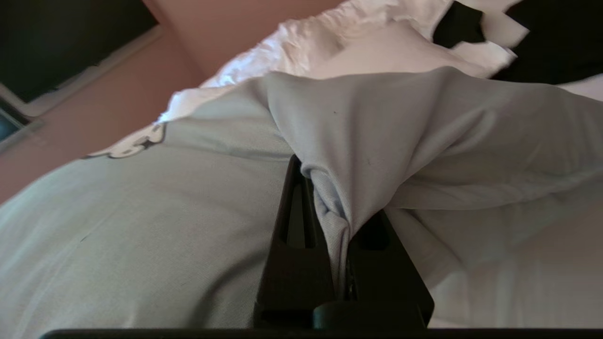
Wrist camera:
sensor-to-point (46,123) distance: 2.01 meters
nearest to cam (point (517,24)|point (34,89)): point (517,24)
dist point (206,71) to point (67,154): 1.42 meters
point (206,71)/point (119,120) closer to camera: point (119,120)
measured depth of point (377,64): 0.67 meters
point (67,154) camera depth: 2.08 meters
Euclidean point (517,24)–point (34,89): 2.56 meters
